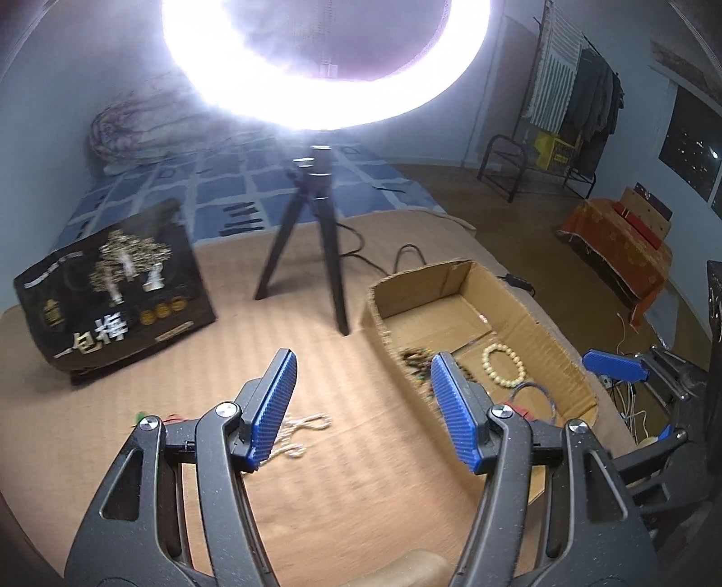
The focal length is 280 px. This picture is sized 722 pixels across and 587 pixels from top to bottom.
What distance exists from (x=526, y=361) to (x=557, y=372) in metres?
0.046

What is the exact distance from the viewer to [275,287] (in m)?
0.354

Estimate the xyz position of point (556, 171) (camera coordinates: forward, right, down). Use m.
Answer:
(1.629, 1.501, -0.878)

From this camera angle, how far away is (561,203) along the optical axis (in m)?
1.836

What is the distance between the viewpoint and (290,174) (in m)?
0.643

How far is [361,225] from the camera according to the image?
1.571 feet

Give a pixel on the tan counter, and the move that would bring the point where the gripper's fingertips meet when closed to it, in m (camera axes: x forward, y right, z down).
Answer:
[316,497], offset (0.053, -0.038, 0.145)

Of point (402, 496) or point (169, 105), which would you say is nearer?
point (402, 496)

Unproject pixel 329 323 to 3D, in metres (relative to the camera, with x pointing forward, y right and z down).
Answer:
(0.325, -0.038, 0.045)

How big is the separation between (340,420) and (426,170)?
1.767 metres

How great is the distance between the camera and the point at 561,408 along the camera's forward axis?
245mm

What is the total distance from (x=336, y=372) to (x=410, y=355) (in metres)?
0.079

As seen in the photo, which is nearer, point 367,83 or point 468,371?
point 367,83

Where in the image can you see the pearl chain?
[290, 424]

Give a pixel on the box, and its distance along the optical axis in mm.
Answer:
(560, 357), 252 mm

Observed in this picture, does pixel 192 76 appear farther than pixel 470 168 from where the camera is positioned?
No

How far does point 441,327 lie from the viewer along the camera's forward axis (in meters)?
0.330

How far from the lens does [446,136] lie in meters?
1.690

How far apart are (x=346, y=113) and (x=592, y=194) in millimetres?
3159

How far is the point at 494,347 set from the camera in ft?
1.021
